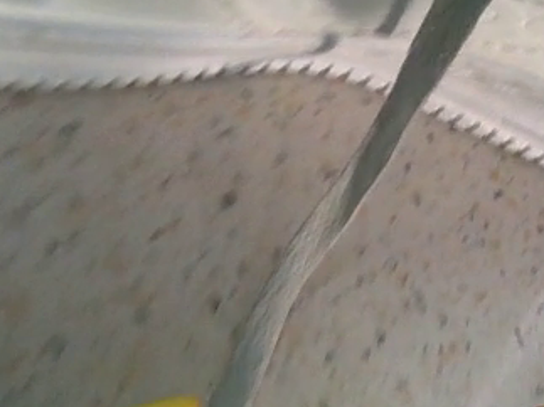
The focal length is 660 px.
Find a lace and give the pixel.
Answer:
(400, 101)

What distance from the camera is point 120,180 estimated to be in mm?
146

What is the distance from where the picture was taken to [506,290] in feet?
0.51

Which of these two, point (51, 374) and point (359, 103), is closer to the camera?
point (51, 374)

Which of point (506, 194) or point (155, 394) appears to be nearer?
point (155, 394)

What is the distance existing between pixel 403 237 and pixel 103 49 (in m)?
0.08

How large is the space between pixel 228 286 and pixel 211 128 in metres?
0.04

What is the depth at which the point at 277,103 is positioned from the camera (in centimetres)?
15.5

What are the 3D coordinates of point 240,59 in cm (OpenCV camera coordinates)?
(-0.7, -3.2, 14.9)

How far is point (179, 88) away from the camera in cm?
15.2

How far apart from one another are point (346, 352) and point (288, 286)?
2.0 cm

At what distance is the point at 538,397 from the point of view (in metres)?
0.15

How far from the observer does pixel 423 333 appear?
15.0 centimetres

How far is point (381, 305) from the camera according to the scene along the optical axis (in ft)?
0.49

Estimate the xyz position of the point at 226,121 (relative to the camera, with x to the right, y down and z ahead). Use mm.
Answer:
(-10, -19, 152)

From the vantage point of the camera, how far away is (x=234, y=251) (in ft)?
0.48

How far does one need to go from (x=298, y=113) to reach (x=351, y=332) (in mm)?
52
